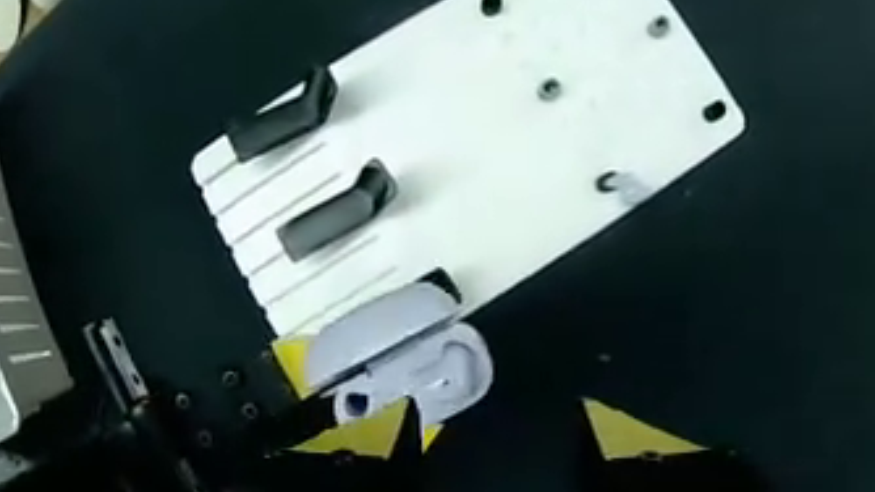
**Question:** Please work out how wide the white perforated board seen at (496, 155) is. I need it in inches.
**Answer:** 6.3

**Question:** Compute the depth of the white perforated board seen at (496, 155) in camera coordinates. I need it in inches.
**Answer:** 11.9

